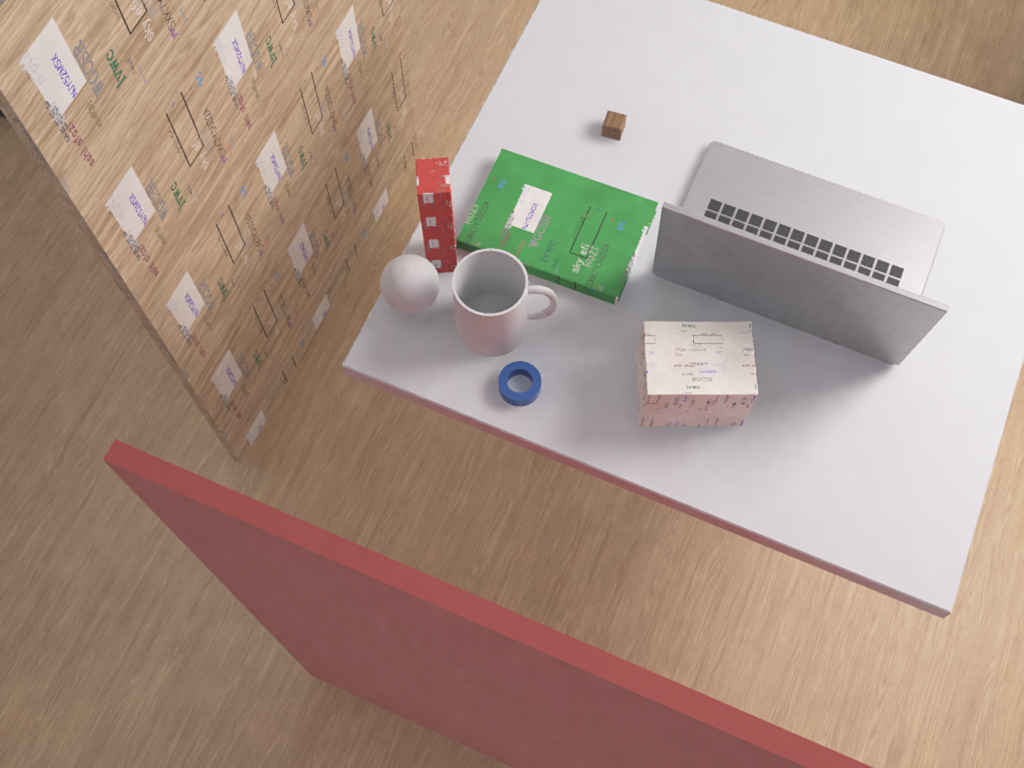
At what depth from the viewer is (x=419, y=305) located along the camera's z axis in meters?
1.43

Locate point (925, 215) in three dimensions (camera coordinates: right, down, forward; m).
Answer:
(0.543, -0.221, 1.518)

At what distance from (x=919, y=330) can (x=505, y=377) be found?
1.592ft

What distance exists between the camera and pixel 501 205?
1514 mm

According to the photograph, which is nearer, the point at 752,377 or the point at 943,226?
the point at 752,377

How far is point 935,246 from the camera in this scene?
1499mm

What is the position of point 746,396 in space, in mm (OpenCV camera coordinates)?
(269, 14, 1328)

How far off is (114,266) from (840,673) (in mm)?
1338

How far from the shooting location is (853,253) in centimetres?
149.4

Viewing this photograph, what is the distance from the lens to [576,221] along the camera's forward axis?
150.4 centimetres

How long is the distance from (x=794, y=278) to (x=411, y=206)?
1.16 metres

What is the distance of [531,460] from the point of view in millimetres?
2119

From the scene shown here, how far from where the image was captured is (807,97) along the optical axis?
1.61 m

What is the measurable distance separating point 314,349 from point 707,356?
3.467 ft

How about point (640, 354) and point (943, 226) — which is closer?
point (640, 354)

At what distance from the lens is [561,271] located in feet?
4.84

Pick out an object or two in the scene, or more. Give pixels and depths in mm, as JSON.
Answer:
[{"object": "laptop", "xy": [796, 275], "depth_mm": 1315}, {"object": "mug", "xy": [490, 293], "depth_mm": 1480}]

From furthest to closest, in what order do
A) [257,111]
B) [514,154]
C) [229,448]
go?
[229,448] > [257,111] > [514,154]
